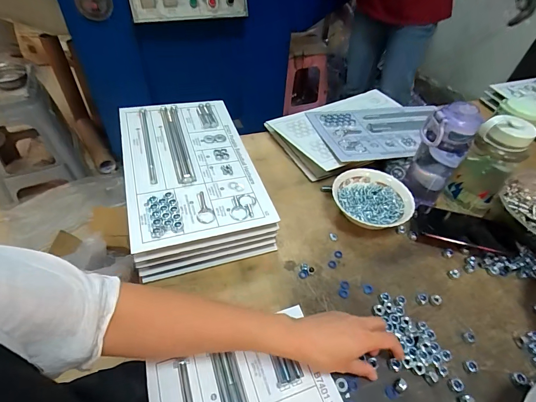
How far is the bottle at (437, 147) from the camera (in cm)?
59.5
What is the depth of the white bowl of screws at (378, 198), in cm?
61.7
